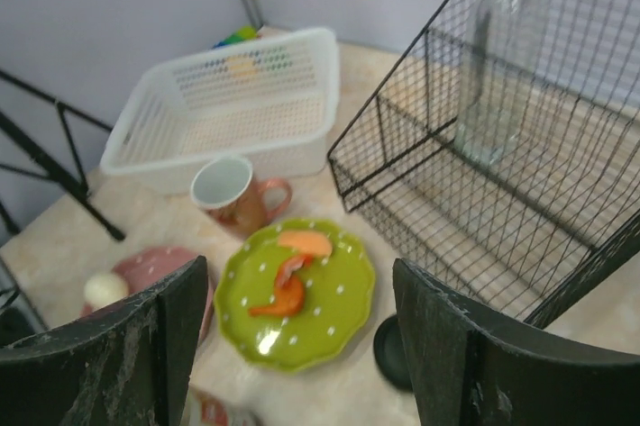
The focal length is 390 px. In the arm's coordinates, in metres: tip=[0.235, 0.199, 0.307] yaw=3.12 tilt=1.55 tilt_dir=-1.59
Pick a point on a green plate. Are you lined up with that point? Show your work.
Green plate: pixel (324, 309)
Where the gripper would land if lowered vertically: (380, 423)
Gap right in the picture ~ -0.049 m
Gap up in the picture ~ 0.119 m
Picture right, in the arm's axes = (cos(yaw), sin(yaw)) = (cos(3.12), sin(3.12)) = (-1.000, 0.022)
Picture up, in the arm's axes = (-sin(yaw), cos(yaw)) = (-0.022, -1.000)
Move = gap right * picture right + gap up * picture up = -0.049 * (-1.000, 0.022) + 0.119 * (-0.022, -1.000) = (0.046, -0.120) m
Goal = tip + move = (0.235, 0.199) + (0.046, -0.120) = (0.281, 0.079) m
Distance to move = sqrt(0.046**2 + (-0.120)**2) = 0.129 m
Lined up (within 0.02 m)? 0.129 >= 0.02, so no
